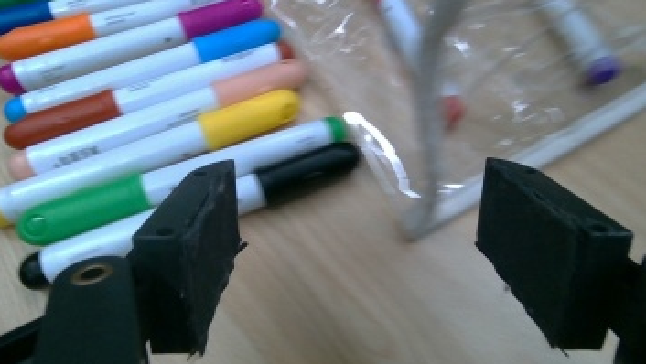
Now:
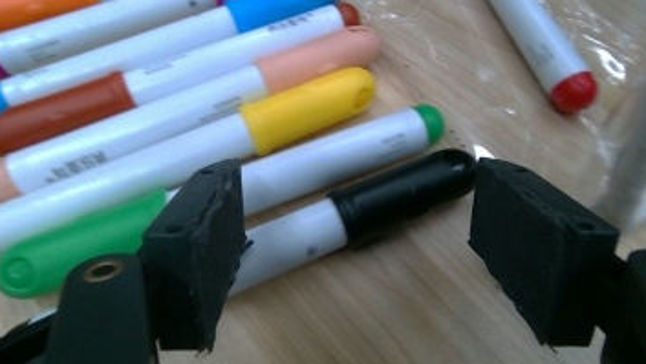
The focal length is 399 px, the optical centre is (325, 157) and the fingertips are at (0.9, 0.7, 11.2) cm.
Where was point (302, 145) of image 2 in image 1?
[241, 143]
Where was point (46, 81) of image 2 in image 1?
[55, 95]
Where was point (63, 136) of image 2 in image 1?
[67, 135]
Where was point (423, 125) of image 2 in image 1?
[329, 131]
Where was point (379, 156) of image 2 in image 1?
[295, 151]
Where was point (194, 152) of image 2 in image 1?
[163, 148]
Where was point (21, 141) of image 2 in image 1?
[36, 138]
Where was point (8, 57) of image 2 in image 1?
[26, 78]
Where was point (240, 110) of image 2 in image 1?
[198, 118]
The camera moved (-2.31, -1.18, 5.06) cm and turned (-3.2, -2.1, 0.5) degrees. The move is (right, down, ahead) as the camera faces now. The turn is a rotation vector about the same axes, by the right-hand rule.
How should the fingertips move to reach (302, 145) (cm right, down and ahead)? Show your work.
Same point in image 1: (241, 143)
Lens distortion: small
Corrected for the turn = (241, 143) rotated by (3.2, 2.1, -0.5) degrees = (256, 121)
Disparity in x = 256 - 302 = -46 px
Pixels from centre = 256 - 325 = -69 px
Depth = (focal length * move right - pixels from centre * move ahead) / disparity = (399 * (-2.31) - (-69) * 5.06) / (-46) = (-921.69 - (-349.14)) / (-46) = -572.55 / (-46) = 12.4 cm
Right of the camera = (x - centre x) * depth / focal length = (302 - 325) * 12.4 / 399 = -0.7 cm
Down from the camera = (y - centre y) * depth / focal length = (145 - 157) * 12.4 / 399 = -0.4 cm
Offset = (right, down, depth) - fingertips = (-0.7, -0.4, 12.4) - (0.9, 0.7, 11.2) = (-1.6, -1.1, 1.2) cm
Between the fingers? no
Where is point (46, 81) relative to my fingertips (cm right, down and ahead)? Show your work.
Same point in image 1: (55, 95)
Lens distortion: small
Corrected for the turn = (55, 95) rotated by (3.2, 2.1, -0.5) degrees = (73, 76)
Disparity in x = 73 - 46 = 27 px
Pixels from centre = 73 - 325 = -252 px
Depth = (focal length * move right - pixels from centre * move ahead) / disparity = (399 * (-2.31) - (-252) * 5.06) / 27 = (-921.69 - (-1275.12)) / 27 = 353.43 / 27 = 13.1 cm
Right of the camera = (x - centre x) * depth / focal length = (46 - 325) * 13.1 / 399 = -9.2 cm
Down from the camera = (y - centre y) * depth / focal length = (81 - 157) * 13.1 / 399 = -2.5 cm
Offset = (right, down, depth) - fingertips = (-9.2, -2.5, 13.1) - (0.9, 0.7, 11.2) = (-10.1, -3.2, 1.9) cm
Between the fingers? no
